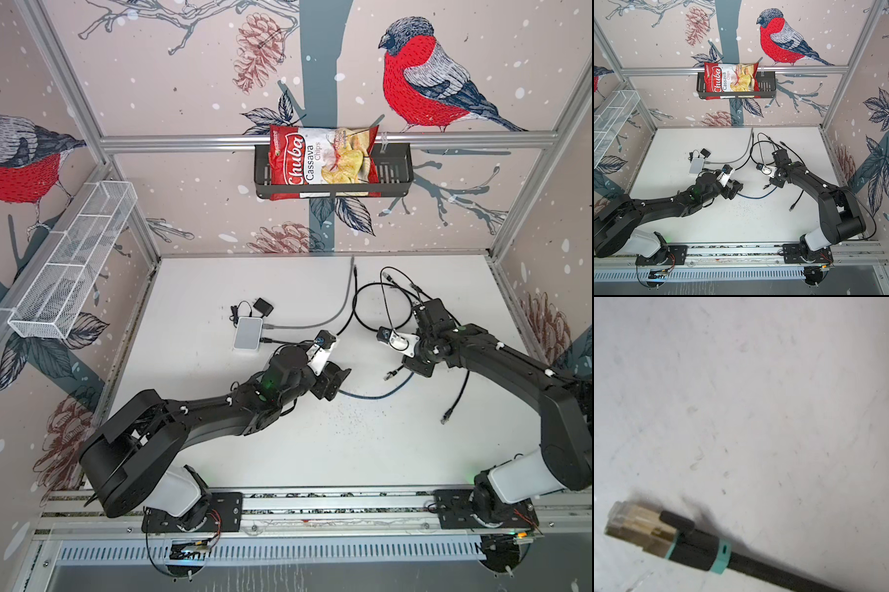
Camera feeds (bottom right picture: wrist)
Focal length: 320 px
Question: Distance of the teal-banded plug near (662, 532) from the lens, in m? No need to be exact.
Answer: The camera is 0.13m from the teal-banded plug near (662, 532).

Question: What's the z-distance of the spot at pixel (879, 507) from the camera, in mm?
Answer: I'd say 143mm.

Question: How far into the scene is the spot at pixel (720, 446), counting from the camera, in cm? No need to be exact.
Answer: Roughly 14cm.

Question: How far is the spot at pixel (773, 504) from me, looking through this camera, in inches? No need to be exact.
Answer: I'd estimate 5in.

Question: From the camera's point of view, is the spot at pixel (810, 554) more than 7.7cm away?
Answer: Yep.

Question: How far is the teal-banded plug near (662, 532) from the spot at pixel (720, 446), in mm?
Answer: Around 37mm, point to point.

